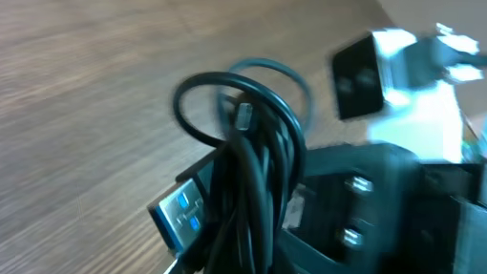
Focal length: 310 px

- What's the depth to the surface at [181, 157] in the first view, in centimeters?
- The surface at [181, 157] in the first view sits about 30.0 centimeters away.
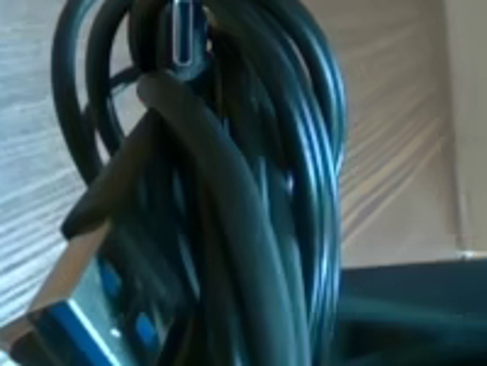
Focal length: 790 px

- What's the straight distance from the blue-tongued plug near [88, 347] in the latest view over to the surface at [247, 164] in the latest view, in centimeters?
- Best guess: 2.7 centimeters.
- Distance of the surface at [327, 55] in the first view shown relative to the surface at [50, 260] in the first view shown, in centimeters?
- Just about 43.3 centimeters.
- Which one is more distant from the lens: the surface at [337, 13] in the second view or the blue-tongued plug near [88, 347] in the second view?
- The surface at [337, 13] in the second view, by depth.
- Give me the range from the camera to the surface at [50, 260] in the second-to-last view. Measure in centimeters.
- I'd say 22.1 centimeters.
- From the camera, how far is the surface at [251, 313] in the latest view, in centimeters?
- The camera is 8.5 centimeters from the surface at [251, 313] in the latest view.
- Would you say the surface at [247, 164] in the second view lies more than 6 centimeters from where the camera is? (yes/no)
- yes
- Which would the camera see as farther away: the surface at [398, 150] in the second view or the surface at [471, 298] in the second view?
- the surface at [398, 150] in the second view
